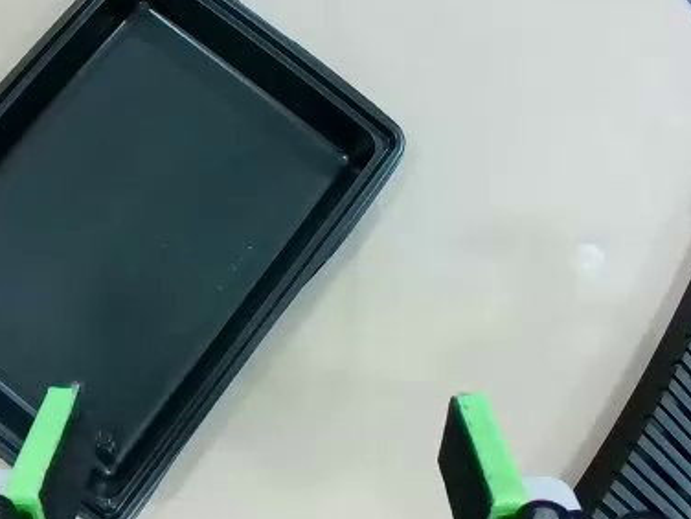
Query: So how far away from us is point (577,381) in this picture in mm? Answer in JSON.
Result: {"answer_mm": 304}
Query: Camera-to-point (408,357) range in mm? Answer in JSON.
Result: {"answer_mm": 281}
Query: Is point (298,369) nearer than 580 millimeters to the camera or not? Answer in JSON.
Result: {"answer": true}
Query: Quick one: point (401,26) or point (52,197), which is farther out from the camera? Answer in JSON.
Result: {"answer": "point (401,26)"}
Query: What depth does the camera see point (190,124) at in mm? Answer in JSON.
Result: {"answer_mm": 263}
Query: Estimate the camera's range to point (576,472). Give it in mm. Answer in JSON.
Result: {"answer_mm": 299}
